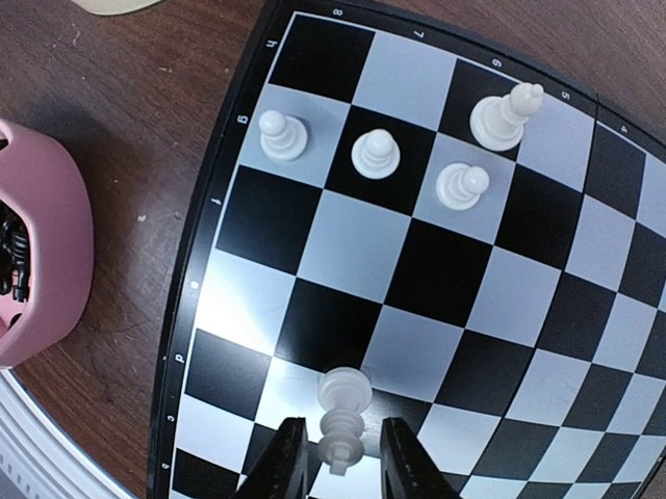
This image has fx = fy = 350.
Relative to my gripper, is the board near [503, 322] on the left or the right? Format: JSON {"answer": "right"}
The pink bowl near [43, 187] — left of the gripper or not? Format: JSON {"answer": true}
In this camera frame, is the board above or below where the gripper is pointing, i.e. should it move up or down? Format: JSON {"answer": "up"}
Gripper frame: the pink bowl's up/down offset from the tool axis? Answer in mm. Format: JSON Count down as positive. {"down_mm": -65}
